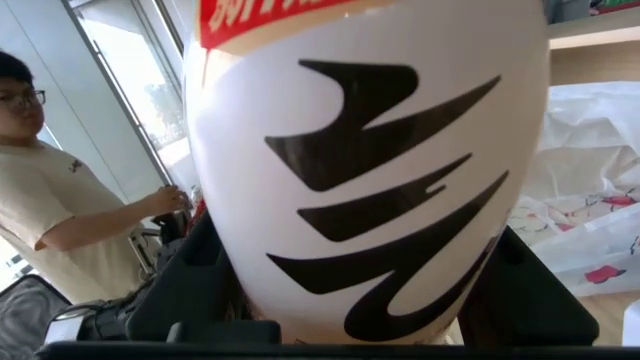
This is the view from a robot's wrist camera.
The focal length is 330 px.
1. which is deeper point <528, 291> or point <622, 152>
point <622, 152>
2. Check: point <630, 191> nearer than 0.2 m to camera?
no
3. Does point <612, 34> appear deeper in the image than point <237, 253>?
yes
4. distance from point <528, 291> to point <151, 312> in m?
0.081
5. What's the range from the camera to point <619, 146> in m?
0.452
